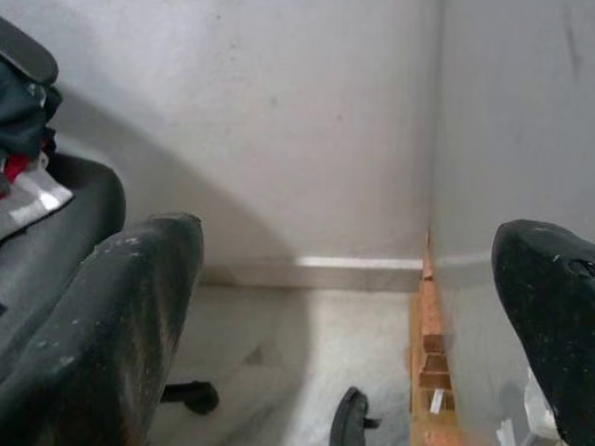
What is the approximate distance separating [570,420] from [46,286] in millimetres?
516

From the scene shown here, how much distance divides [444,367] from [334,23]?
1.753ft

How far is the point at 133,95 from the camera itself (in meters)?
0.683

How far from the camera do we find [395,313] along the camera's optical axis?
897 millimetres

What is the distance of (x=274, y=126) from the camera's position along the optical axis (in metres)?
0.688

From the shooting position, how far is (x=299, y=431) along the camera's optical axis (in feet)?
2.604

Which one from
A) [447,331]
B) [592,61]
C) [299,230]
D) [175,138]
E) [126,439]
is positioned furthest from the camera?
[299,230]

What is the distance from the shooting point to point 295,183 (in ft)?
2.518

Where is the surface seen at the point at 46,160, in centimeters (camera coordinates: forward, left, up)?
(53.0, 28.1, 7.0)

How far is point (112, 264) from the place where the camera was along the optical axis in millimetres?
70

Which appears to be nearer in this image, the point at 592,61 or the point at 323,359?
the point at 592,61

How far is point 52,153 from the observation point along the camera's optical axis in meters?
0.552

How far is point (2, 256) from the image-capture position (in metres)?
0.490

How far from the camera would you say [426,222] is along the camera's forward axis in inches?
31.01

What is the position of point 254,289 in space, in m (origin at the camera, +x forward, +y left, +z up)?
(0.980, 0.089, -0.139)

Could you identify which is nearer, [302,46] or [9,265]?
[9,265]

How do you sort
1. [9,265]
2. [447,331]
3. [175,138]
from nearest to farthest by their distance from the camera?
[9,265]
[447,331]
[175,138]

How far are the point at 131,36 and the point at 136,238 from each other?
626 mm

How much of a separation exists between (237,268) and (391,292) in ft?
1.023

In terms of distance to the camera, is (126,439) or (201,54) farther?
(201,54)

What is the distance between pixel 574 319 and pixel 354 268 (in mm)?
824

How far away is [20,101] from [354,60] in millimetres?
384

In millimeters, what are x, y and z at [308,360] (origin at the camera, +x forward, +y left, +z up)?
(868, -20, -255)
